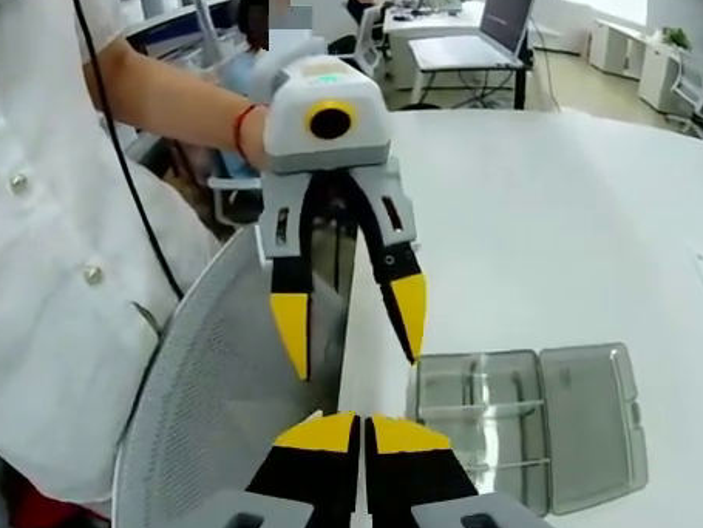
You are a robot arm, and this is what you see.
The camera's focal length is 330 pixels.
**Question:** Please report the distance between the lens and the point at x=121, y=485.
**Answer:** 0.145 meters from the camera.

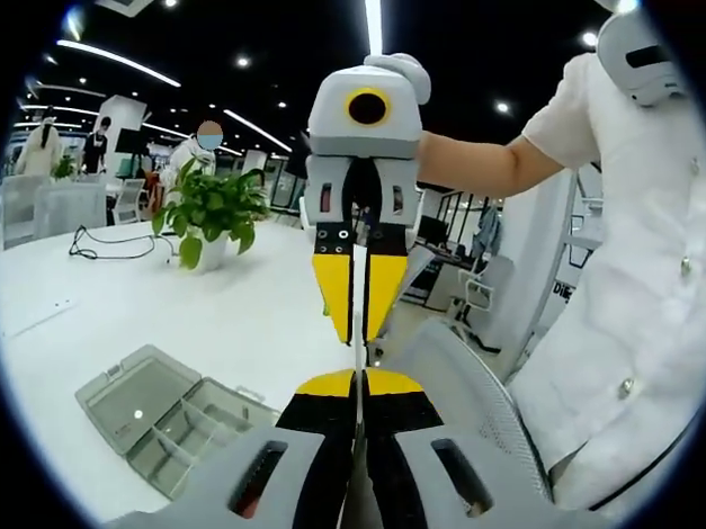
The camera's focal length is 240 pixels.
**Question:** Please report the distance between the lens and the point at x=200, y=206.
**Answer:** 0.516 meters from the camera.

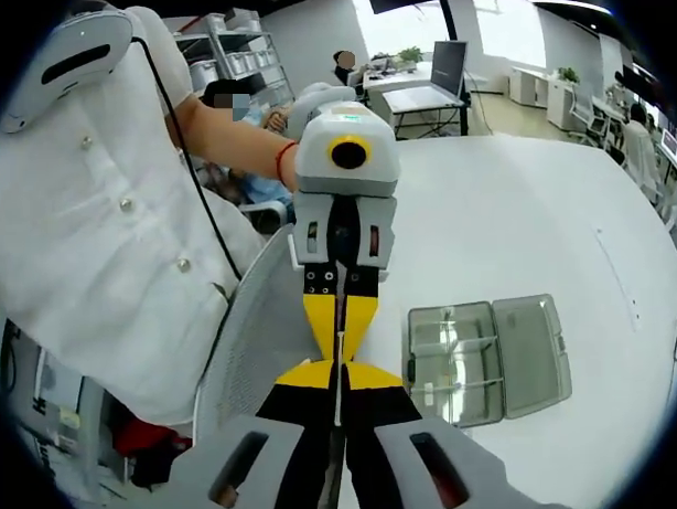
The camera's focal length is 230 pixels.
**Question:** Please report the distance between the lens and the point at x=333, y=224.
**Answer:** 0.185 meters from the camera.

